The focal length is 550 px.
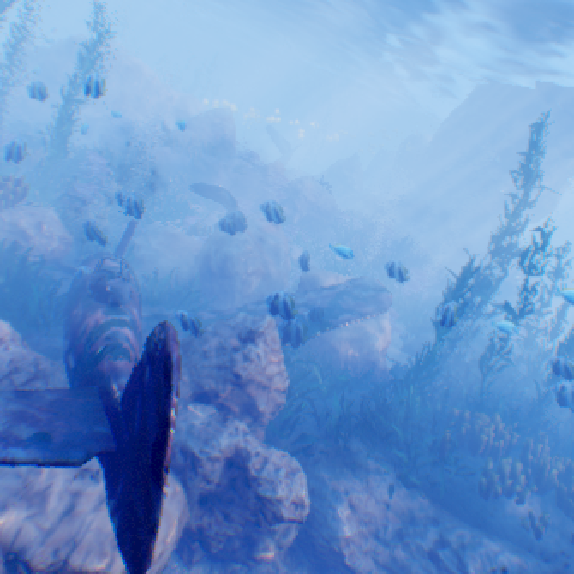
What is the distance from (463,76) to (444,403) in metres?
27.5

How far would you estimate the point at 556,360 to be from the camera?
34.0 feet

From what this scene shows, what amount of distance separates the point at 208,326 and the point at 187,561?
11.4 ft

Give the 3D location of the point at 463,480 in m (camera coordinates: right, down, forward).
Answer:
(3.61, 3.80, 11.42)

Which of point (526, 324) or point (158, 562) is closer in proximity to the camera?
point (158, 562)

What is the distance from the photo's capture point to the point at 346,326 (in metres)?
15.0

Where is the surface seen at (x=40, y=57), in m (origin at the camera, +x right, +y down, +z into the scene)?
(-14.80, -14.08, 33.30)

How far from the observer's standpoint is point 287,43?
55365 mm

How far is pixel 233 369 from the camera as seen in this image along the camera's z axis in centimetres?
939

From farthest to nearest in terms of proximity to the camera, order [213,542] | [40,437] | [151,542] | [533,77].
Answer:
[533,77]
[213,542]
[40,437]
[151,542]

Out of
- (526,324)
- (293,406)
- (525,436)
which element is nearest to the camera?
(293,406)

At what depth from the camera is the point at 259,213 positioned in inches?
794

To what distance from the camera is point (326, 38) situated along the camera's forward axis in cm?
4200

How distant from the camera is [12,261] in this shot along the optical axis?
1177cm

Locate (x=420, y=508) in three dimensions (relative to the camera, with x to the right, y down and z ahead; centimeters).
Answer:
(258, 405, 1085)

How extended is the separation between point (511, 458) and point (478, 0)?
16.4 metres

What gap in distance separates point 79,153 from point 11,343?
1604 cm

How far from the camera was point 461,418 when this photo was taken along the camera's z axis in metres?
12.7

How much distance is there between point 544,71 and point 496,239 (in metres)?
15.1

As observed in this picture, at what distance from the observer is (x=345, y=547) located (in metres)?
9.85

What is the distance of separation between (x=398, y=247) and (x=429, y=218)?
1013cm

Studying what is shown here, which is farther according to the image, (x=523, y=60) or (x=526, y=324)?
(x=523, y=60)
